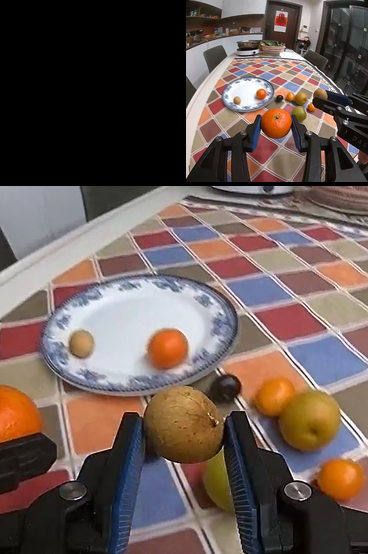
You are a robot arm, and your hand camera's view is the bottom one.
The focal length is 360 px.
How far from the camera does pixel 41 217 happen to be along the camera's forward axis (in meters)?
1.13

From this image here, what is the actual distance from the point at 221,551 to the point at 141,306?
30.3 centimetres

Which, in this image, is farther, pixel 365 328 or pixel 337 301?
pixel 337 301

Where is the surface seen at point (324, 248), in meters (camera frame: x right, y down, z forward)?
(0.244, -0.205, 0.572)

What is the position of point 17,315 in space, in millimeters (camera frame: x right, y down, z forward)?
(-220, -66, 440)

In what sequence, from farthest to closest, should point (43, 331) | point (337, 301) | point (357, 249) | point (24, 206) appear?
point (24, 206) → point (357, 249) → point (337, 301) → point (43, 331)

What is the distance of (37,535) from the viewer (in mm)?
66

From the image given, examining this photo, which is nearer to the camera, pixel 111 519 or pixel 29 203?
pixel 111 519

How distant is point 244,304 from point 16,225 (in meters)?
0.96

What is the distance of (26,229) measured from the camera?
1.09m

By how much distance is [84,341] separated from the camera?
0.36 m

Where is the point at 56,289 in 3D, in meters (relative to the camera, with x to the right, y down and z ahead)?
(-0.181, -0.111, 0.485)

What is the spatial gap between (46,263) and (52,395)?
313 millimetres

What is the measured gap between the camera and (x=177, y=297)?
1.468 feet

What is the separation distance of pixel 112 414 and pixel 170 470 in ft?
0.25

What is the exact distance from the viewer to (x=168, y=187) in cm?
90.6

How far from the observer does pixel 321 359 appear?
0.36 meters

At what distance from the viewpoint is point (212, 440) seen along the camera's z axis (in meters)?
0.12

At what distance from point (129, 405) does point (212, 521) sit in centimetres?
13.1

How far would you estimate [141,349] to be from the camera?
377mm

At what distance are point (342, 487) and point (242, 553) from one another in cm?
8.3

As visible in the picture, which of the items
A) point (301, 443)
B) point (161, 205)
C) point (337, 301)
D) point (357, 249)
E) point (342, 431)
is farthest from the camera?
point (161, 205)

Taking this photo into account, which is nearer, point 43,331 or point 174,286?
point 43,331
